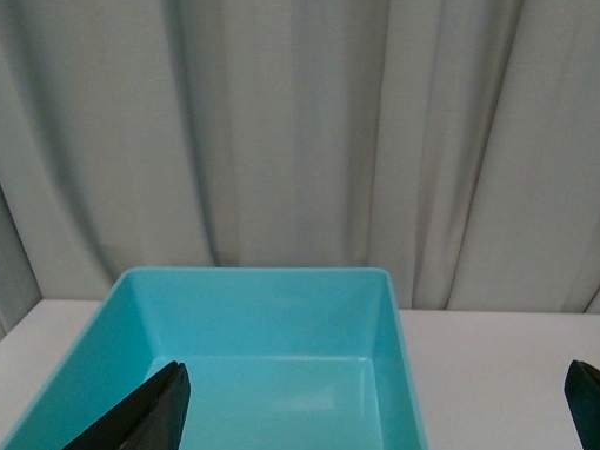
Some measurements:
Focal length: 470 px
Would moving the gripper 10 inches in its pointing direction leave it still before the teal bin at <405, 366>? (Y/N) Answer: N
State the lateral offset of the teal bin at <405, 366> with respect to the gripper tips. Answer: right: 1.7 inches
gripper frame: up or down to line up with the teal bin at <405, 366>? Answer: down
